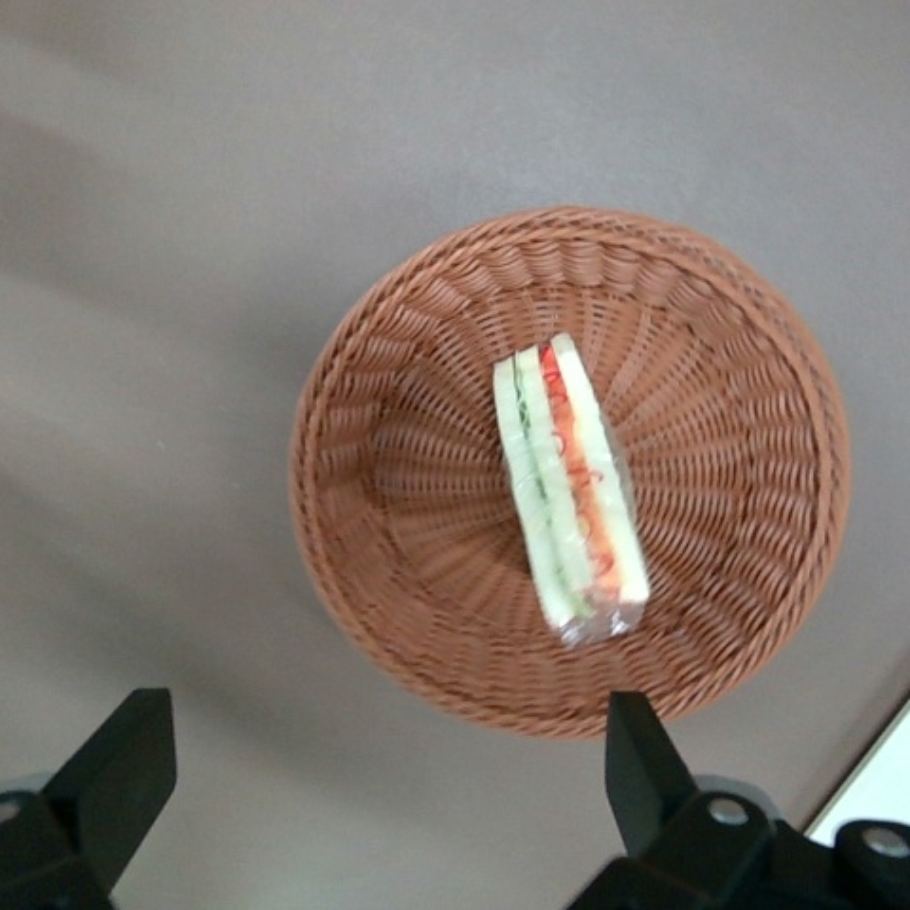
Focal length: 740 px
Someone wants to drag the basket near <391, 550> to the sandwich. Do they drag it right or left in the picture?
(A) right
(B) left
=> A
For the gripper to back away from the sandwich, is the correct image-space direction up or down?
(A) up
(B) down
=> B
